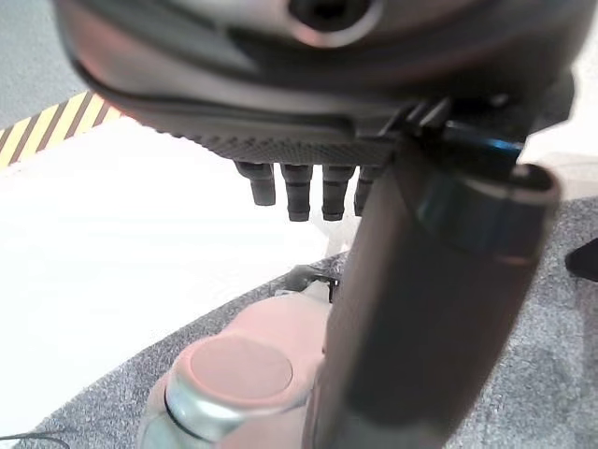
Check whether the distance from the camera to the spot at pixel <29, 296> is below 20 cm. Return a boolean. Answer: false
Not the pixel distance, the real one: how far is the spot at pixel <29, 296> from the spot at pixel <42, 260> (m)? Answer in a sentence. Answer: Measured in 3D, the distance from the spot at pixel <29, 296> to the spot at pixel <42, 260> is 0.067 m.
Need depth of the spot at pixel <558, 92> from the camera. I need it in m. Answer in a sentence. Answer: In this image, the depth of the spot at pixel <558, 92> is roughly 0.061 m.
